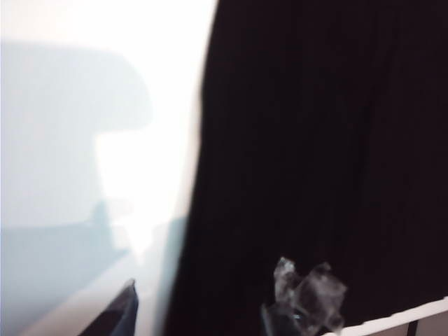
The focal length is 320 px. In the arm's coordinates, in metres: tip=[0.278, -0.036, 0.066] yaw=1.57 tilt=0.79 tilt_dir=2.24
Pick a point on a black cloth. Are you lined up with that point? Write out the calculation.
Black cloth: at (323, 167)
Spot straight below the gripper: (139, 256)
Error right in the picture ≈ 0.115 m
Error up in the picture ≈ 0.035 m
Picture right, in the arm's axes = (cos(yaw), sin(yaw)) = (cos(1.57), sin(1.57)) = (0.001, 1.000)
Picture up, in the arm's axes = (-sin(yaw), cos(yaw)) = (-1.000, 0.001)
Move = error right × picture right + error up × picture up = 0.115 × (0.001, 1.000) + 0.035 × (-1.000, 0.001) = (-0.035, 0.115) m
Goal = tip + move = (0.278, -0.036) + (-0.035, 0.115) = (0.243, 0.079) m
Length of the move = √((-0.035)² + 0.115²) = 0.120 m
Lined up (within 0.02 m)? 0.120 ≥ 0.02, so no
